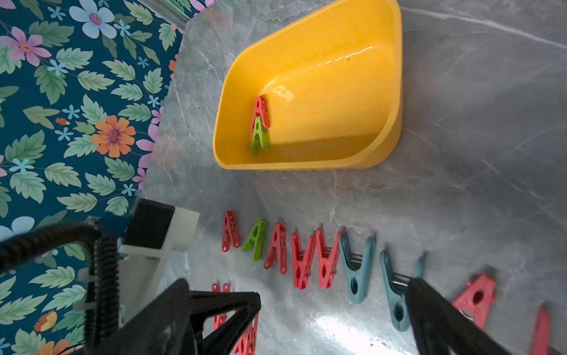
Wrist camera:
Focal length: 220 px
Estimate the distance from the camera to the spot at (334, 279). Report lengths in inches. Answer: 9.4
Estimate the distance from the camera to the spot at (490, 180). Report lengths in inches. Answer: 6.7
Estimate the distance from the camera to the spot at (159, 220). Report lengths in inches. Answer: 6.3
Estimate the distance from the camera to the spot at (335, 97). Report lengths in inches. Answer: 10.7
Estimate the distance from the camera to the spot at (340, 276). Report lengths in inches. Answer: 9.2
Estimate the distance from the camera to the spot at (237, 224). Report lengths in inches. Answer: 13.7
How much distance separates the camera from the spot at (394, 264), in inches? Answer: 8.1
